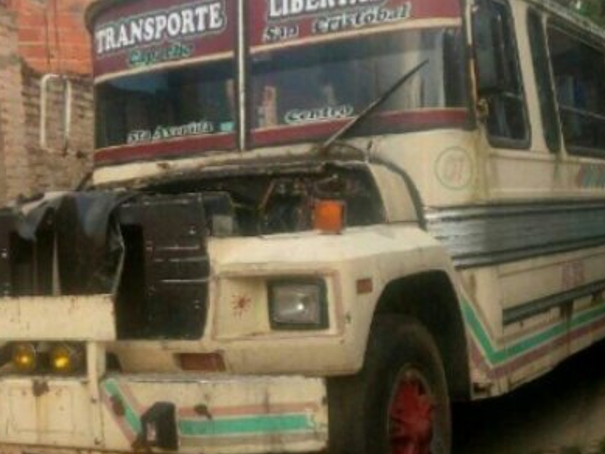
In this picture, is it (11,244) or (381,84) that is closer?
(11,244)

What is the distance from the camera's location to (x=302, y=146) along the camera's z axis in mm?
4841

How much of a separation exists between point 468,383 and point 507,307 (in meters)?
0.59

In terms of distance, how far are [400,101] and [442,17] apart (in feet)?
1.46

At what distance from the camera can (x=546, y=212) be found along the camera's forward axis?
5.86m

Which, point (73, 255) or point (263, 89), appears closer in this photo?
point (73, 255)

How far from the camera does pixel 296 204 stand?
14.9ft

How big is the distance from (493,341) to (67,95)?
270 cm

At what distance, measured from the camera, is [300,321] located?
3600 mm

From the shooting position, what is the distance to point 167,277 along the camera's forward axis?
149 inches

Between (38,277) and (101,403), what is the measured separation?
59cm

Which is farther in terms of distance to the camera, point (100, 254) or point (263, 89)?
point (263, 89)

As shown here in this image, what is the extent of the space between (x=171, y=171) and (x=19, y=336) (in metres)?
1.52

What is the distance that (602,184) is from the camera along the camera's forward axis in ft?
23.0

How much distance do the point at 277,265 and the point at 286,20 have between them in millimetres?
1792

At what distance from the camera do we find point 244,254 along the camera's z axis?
3.65m

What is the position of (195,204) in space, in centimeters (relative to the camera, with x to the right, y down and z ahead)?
(-42, -9, 376)

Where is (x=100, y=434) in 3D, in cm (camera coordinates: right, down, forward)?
(-77, 79, 366)

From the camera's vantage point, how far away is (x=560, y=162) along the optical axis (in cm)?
613

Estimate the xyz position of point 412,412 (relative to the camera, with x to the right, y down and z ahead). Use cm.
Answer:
(48, 81, 423)

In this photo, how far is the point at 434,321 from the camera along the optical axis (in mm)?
4707
